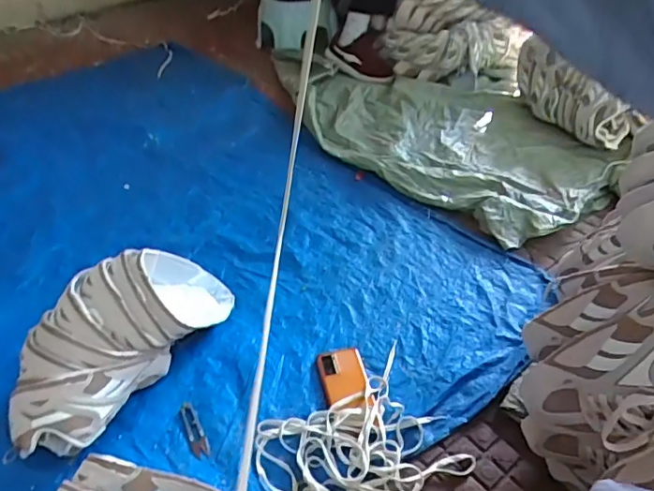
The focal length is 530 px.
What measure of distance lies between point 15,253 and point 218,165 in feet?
1.718

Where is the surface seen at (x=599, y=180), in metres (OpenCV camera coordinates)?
(0.666, -0.159, 1.299)

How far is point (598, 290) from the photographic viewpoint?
600 millimetres

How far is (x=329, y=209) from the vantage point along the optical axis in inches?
49.77

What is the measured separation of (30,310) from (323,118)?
0.883 m

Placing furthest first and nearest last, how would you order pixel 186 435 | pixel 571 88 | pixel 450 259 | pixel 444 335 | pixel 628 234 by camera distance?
1. pixel 571 88
2. pixel 450 259
3. pixel 444 335
4. pixel 186 435
5. pixel 628 234

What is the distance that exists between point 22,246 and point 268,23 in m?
1.153

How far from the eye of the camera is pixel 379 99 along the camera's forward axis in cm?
156.1

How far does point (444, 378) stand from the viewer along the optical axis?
0.907 m

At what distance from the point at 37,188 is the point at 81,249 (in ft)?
0.945

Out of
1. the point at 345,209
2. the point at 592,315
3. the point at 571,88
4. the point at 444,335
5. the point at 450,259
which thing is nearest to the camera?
the point at 592,315

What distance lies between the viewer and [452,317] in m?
1.010

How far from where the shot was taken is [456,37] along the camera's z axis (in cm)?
153.3

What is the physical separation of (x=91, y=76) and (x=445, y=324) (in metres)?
1.419

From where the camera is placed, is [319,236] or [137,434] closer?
[137,434]

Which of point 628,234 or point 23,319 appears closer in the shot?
point 628,234

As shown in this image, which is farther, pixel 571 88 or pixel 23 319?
pixel 571 88

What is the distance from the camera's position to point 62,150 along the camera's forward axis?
147.3cm

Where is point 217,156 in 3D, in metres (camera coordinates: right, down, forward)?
(-0.297, -0.243, 1.444)

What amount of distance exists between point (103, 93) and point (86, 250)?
2.534 feet

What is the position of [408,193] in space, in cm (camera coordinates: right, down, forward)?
(19.7, -12.5, 127.8)

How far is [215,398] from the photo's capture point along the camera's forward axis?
881mm

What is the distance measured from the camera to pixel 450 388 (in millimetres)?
892
